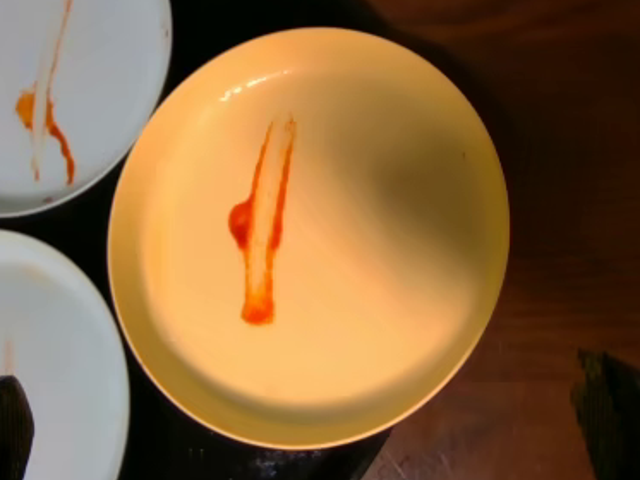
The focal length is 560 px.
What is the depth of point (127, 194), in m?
0.28
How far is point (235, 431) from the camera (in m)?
0.23
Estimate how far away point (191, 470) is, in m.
0.26
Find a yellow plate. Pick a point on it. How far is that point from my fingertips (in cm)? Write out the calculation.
Where the fingertips would meet: pixel (287, 413), depth ≈ 9.5 cm
Yellow plate: pixel (318, 110), depth ≈ 26.7 cm
Forward = object depth - fingertip depth = 26.7 - 9.5 = 17.2 cm
Right of the fingertips ≈ 1.5 cm
Down from the fingertips ≈ -8.2 cm
Total distance = sqrt(forward^2 + right^2 + down^2) = sqrt(17.2^2 + 1.5^2 + (-8.2)^2) = 19.1 cm
